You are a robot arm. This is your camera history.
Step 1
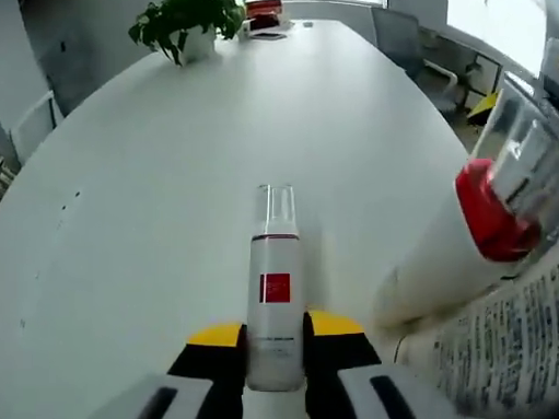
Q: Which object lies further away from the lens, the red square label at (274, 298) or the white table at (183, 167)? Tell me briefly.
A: I'd go with the white table.
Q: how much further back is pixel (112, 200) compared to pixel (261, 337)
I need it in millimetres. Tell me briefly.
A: Roughly 152 millimeters farther from the camera.
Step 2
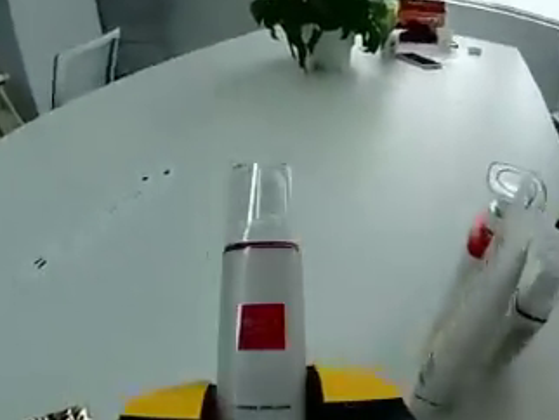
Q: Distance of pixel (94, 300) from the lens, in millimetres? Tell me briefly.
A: 333 millimeters or so.
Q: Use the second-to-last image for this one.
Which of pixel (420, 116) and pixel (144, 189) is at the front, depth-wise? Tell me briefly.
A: The nearer one is pixel (144, 189).
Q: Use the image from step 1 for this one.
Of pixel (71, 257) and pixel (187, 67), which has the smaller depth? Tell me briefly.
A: Pixel (71, 257).
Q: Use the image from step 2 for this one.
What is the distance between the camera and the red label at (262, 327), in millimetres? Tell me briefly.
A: The red label at (262, 327) sits about 105 millimeters away.
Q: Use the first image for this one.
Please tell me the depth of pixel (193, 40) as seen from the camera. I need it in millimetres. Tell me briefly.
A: Close to 541 millimeters.
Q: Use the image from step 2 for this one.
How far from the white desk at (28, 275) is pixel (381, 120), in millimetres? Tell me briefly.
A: About 625 millimeters, straight-line.
